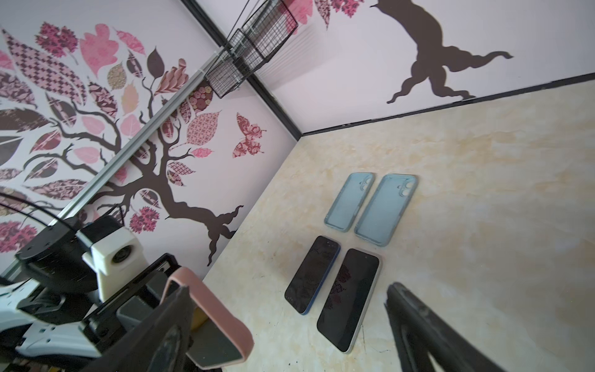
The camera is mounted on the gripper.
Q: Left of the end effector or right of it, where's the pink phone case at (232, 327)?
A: left
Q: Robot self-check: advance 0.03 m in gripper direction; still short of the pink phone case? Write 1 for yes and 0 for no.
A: 0
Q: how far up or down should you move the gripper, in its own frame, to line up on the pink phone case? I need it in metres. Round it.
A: 0.06 m down
